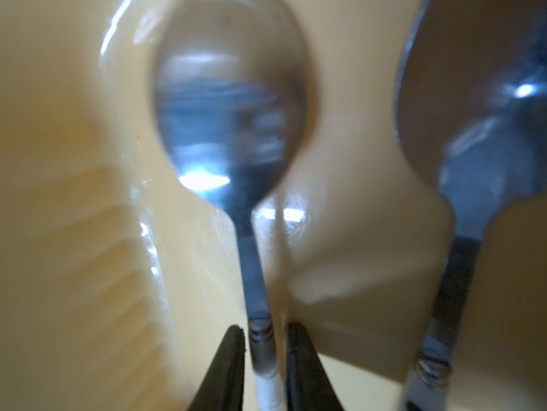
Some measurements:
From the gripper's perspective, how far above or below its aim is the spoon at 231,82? 8.0 centimeters up
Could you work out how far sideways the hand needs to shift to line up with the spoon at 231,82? 0.9 centimeters to the left
